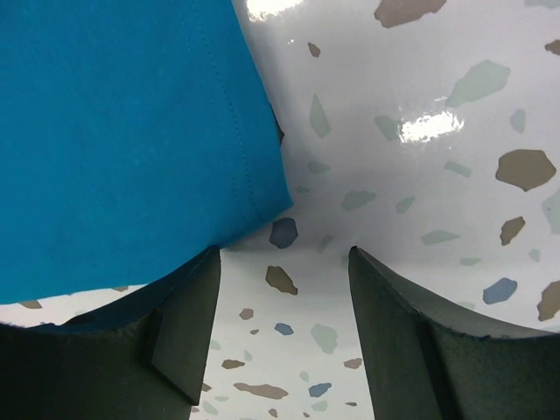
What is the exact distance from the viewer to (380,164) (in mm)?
132

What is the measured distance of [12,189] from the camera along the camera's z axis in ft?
0.50

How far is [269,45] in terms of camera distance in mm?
117

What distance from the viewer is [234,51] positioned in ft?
0.39

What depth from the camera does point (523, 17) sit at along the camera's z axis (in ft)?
0.35

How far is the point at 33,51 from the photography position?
0.12m

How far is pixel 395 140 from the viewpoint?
127 millimetres

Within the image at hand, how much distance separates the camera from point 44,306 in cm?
18.7

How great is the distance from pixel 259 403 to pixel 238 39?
19.5 cm

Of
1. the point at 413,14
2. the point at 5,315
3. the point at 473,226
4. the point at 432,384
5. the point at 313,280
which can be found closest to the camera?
the point at 432,384

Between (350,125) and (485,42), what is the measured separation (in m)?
0.05

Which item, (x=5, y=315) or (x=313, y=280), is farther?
(x=5, y=315)

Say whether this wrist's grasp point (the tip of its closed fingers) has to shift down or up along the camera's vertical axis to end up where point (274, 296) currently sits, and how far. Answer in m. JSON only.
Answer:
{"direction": "down", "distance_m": 0.021}

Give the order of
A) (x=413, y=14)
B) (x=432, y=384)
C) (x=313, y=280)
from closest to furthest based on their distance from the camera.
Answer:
(x=432, y=384), (x=413, y=14), (x=313, y=280)

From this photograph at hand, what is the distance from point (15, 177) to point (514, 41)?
0.20 m

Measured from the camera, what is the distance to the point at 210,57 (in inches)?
4.71

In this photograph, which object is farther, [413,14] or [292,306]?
[292,306]

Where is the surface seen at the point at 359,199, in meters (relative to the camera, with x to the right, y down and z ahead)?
(0.029, -0.006, 0.140)

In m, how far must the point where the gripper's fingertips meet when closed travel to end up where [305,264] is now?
0.01

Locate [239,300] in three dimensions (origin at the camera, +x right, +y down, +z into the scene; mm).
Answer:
(-24, 42, 171)

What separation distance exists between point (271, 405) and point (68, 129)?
182 millimetres

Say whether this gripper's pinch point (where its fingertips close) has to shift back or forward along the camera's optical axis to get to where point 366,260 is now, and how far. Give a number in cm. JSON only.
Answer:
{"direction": "back", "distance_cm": 2.5}

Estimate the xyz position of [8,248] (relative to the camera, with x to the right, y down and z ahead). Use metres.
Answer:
(-0.136, 0.016, 0.166)

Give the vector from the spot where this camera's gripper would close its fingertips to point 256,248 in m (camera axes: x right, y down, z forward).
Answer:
(-0.012, -0.003, 0.006)

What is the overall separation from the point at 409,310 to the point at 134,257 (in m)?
0.13

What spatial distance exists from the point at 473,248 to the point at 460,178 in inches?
1.30

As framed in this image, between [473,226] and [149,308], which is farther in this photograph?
[473,226]
